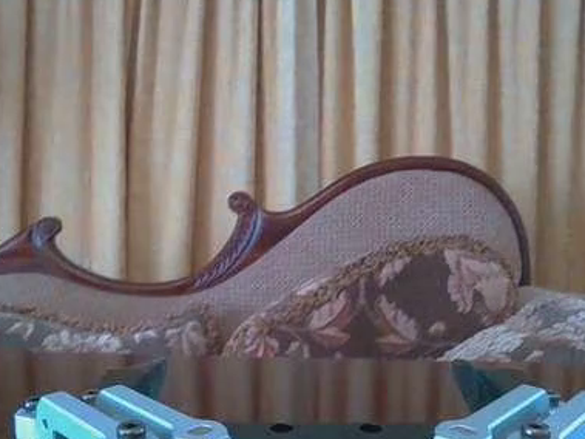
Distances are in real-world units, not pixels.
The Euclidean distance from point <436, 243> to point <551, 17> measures 1.27 m.
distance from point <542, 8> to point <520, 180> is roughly 0.64 m
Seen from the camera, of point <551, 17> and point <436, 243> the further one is point <551, 17>.
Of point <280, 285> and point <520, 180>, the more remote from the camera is point <520, 180>.
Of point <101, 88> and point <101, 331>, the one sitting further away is point <101, 88>.
